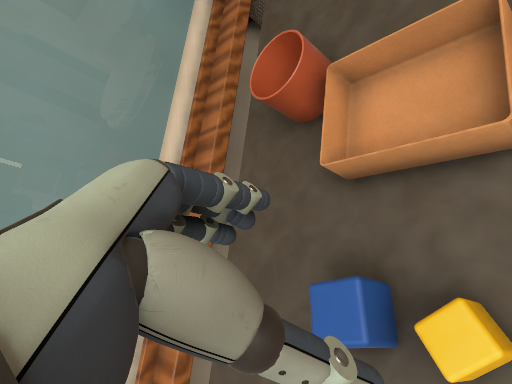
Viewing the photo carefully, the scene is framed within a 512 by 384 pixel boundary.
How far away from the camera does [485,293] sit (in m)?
0.314

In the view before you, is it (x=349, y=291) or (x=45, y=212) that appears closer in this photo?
(x=45, y=212)

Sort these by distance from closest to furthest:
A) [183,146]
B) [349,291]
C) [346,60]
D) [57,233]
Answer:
[57,233] → [349,291] → [346,60] → [183,146]

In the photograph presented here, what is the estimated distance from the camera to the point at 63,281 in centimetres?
6.1

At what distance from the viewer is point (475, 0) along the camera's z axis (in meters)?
0.349

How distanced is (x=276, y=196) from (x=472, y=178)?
0.280 m

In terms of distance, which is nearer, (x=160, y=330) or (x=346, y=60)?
(x=160, y=330)

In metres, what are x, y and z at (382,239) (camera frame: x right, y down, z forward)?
(0.147, 0.055, 0.402)

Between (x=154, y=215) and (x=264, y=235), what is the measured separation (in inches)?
18.27

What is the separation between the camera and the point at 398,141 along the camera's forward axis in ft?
1.377

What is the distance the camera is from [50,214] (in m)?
0.077

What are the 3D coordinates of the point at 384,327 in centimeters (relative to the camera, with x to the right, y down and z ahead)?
(12.7, 13.3, 34.2)

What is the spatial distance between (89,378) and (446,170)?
15.48 inches

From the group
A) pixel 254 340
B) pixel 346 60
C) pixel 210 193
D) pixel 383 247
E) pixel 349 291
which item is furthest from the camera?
pixel 346 60

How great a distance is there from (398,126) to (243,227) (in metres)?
0.316

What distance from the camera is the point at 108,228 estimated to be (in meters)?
0.077

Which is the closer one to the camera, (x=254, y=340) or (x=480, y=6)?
(x=254, y=340)

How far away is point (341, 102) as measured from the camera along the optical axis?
48.1 centimetres

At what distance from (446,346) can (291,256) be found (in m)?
0.243

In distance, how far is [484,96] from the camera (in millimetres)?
361

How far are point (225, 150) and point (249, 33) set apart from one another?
463mm

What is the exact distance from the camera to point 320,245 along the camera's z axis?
0.466 metres

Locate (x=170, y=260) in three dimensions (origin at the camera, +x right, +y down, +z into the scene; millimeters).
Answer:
(-19, 15, 78)
